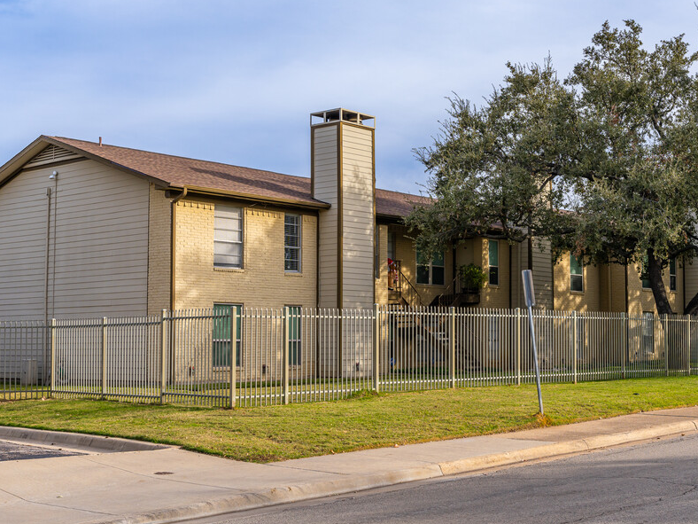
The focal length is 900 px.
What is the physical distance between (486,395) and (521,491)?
1012cm

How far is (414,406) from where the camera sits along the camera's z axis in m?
17.6

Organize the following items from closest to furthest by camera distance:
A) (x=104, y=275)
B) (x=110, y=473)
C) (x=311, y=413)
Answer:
(x=110, y=473) → (x=311, y=413) → (x=104, y=275)

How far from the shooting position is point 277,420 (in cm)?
1543

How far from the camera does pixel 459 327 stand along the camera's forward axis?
2189 cm

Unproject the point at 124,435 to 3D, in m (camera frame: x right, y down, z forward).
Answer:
(-3.51, 2.71, 14.26)

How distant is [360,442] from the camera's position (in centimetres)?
1363

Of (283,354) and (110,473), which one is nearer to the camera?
(110,473)

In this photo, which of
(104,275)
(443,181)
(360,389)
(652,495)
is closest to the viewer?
(652,495)

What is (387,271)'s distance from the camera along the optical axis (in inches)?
1212

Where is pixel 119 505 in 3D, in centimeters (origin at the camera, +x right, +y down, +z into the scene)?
(-241, 256, 957)

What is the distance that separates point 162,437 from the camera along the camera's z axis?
13916 millimetres

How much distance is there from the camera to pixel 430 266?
33.7 meters

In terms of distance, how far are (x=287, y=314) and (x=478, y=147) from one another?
50.2 ft

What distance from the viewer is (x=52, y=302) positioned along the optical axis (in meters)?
27.6

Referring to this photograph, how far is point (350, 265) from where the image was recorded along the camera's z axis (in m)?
27.8

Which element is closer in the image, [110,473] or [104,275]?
[110,473]

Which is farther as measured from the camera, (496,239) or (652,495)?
(496,239)

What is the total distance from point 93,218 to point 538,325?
43.2ft

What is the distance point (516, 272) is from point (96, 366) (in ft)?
64.6

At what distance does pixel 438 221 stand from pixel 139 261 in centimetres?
1051

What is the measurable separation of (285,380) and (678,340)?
15703 mm

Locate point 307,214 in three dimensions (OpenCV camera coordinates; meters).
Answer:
(-1.27, -1.49, 28.11)
